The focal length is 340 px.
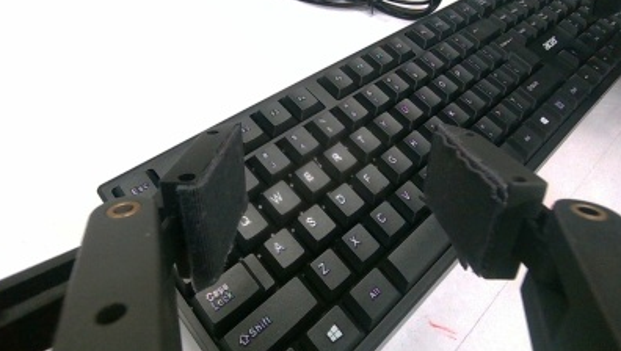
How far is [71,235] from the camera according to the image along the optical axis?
15.3 centimetres

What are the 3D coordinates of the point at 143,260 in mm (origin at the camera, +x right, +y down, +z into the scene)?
(-30, 15, 61)

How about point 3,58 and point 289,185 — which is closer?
point 289,185

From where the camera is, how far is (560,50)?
0.863 ft

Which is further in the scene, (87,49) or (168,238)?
(87,49)

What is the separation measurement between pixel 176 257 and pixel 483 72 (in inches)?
9.00

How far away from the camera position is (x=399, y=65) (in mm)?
223

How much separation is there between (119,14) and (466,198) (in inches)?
10.09

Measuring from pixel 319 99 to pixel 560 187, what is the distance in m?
0.163

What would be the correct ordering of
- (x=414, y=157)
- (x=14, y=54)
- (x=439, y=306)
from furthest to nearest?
1. (x=14, y=54)
2. (x=414, y=157)
3. (x=439, y=306)

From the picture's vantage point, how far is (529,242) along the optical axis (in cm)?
7.4

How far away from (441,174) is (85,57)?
8.72 inches

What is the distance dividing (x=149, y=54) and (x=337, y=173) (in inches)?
5.89

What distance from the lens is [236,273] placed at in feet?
0.448

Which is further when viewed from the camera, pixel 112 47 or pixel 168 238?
pixel 112 47

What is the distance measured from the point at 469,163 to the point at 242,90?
16.1 cm

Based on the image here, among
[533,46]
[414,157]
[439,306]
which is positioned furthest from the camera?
[533,46]

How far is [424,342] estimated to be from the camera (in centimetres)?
15.1

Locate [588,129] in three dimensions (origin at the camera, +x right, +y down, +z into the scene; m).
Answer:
(0.204, -0.034, 0.246)

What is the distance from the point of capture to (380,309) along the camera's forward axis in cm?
13.8

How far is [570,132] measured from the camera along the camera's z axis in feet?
0.781

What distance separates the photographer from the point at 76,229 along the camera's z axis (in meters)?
0.155

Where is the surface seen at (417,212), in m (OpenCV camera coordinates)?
(0.052, 0.018, 0.164)
